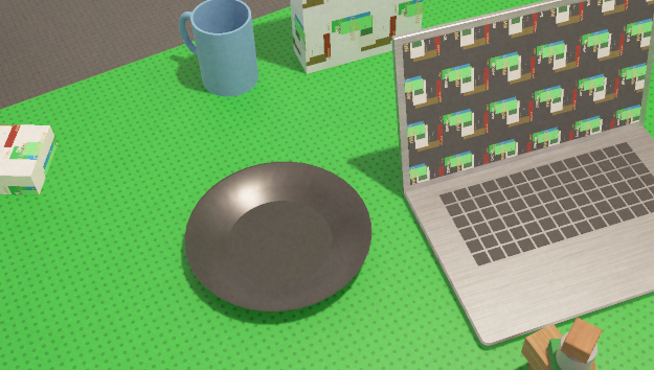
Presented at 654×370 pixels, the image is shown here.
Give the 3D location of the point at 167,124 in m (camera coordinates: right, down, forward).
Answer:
(-0.214, -0.081, 1.102)

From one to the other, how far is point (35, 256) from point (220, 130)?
28.3cm

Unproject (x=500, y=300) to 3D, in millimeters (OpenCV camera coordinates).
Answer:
(191, 127, 895)

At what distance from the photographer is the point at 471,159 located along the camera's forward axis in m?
1.00

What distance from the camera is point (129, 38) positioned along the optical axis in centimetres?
235.6

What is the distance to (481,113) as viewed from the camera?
968 millimetres

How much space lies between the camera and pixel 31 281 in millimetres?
944

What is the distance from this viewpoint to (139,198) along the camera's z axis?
1020 millimetres

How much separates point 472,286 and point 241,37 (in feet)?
1.45

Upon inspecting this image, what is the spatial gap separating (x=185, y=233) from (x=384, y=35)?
0.42 meters

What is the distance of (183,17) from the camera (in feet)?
3.65

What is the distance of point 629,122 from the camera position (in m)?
1.05

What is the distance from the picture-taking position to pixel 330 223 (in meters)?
0.98

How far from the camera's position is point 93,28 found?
2388mm

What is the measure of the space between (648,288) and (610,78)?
0.27 m

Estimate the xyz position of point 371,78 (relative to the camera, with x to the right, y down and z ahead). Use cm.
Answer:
(6.4, -15.0, 115.1)
